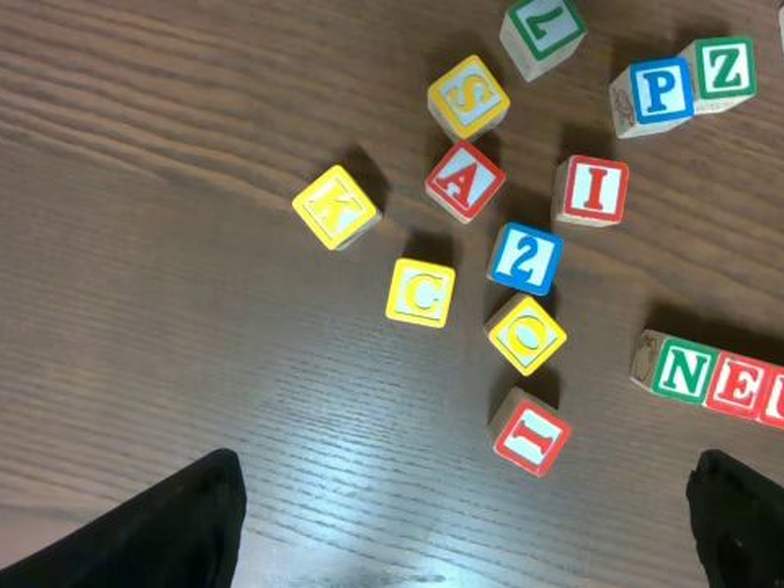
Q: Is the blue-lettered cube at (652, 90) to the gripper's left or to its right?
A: Right.
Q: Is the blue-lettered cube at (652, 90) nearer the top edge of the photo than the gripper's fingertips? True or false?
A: True.
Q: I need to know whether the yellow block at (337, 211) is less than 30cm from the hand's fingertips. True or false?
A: True.
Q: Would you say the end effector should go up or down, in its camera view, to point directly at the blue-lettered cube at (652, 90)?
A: Up.
